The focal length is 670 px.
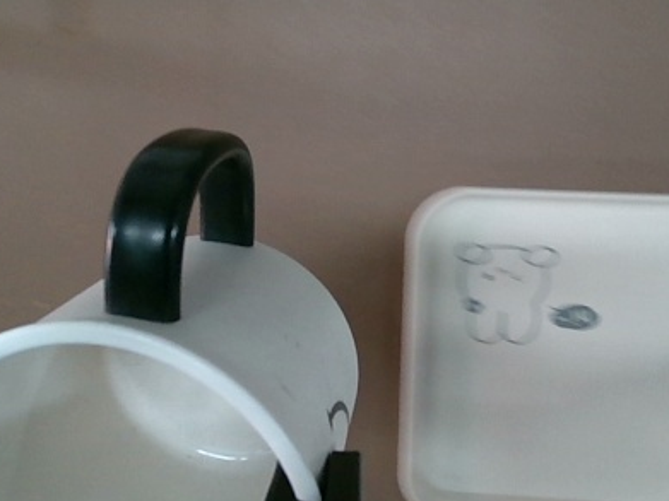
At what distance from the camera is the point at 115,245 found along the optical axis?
0.127 m

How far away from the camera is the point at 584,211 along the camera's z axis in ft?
1.283

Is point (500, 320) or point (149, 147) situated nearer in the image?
point (149, 147)

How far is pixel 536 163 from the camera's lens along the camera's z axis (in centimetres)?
39.1

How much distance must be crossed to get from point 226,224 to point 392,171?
240mm

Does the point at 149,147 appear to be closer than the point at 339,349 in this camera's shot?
Yes

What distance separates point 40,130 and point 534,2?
0.316 meters

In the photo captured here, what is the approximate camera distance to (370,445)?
0.437 meters

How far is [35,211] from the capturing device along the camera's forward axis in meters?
0.441

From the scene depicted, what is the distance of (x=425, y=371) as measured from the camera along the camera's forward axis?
421 millimetres

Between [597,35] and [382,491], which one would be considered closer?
[597,35]

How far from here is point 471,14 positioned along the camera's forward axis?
0.382m

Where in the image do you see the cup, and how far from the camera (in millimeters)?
(134,465), 200 millimeters

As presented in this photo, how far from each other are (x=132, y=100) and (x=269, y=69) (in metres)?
0.090

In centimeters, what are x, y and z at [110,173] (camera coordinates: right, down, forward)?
(-14.3, -4.9, 42.9)

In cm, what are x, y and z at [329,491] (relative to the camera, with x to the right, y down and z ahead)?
(-0.1, 5.1, 14.0)

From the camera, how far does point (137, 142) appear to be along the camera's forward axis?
0.423 metres

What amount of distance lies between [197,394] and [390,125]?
0.769 feet
